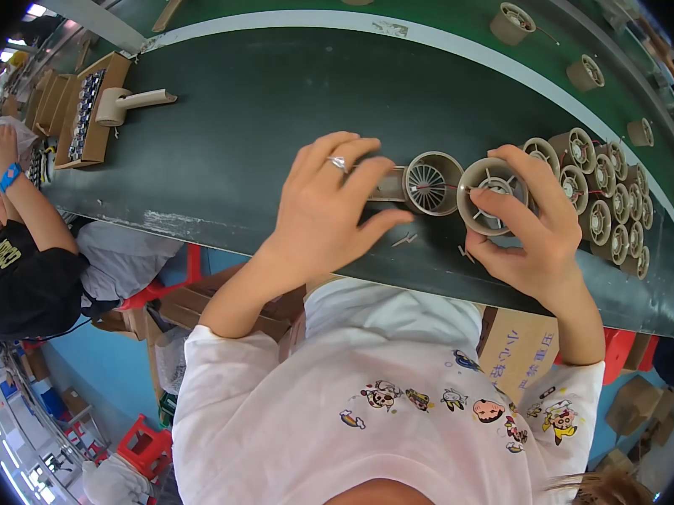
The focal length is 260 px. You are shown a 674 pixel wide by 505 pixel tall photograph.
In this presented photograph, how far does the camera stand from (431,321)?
14.57 inches

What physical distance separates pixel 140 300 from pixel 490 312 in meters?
1.104

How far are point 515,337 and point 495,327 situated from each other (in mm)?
91

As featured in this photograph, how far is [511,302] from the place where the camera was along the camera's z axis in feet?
0.867

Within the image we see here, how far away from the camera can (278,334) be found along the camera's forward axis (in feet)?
1.854

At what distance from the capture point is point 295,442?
0.519ft

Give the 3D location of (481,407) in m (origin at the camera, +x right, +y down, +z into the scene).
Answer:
(0.142, 0.151, 0.191)

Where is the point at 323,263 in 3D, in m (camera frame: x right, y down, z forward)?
(-0.011, 0.008, 0.204)

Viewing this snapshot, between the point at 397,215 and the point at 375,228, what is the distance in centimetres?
2.2

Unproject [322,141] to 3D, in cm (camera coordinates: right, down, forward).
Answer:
(-1.2, -8.6, 18.9)

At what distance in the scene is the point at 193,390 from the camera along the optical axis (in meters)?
0.209

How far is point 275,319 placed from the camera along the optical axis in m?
0.636

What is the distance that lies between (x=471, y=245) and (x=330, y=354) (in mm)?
195

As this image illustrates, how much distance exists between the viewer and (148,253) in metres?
0.612

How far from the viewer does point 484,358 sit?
0.609 metres

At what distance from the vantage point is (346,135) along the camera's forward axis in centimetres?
19.7

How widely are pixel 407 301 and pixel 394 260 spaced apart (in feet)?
0.454
